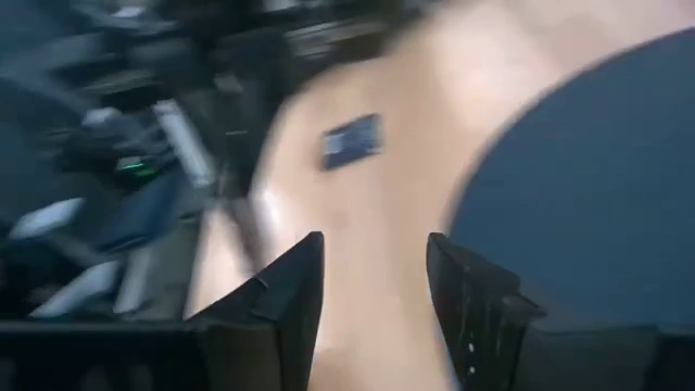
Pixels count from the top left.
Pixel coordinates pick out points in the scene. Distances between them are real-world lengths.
**how far away is the point at (371, 50) from the point at (581, 190)**
My estimate is 35.3 cm.

**Depth reading at the point at (619, 215)?**
It's roughly 23.2 cm from the lens.

**Tell me the distance between the camera and the point at (302, 330).**
Close to 7.4 cm.

**Measure how far the point at (458, 202) and the point at (619, 215) are from each other.**
Approximately 11.2 cm.

**Tell me if the point at (353, 227) is farther away than the point at (581, 190). Return a boolean.**
true

